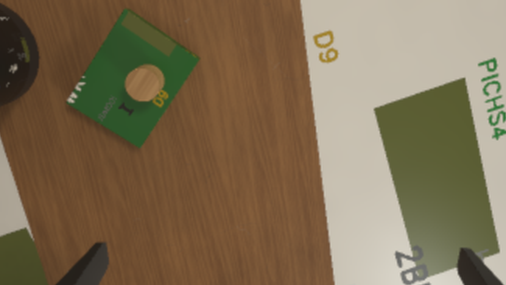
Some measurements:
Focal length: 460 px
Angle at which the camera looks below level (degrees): 74 deg
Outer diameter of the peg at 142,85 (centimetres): 2.0 centimetres
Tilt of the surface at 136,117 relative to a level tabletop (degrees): 0 deg
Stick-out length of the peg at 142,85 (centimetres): 2.2 centimetres
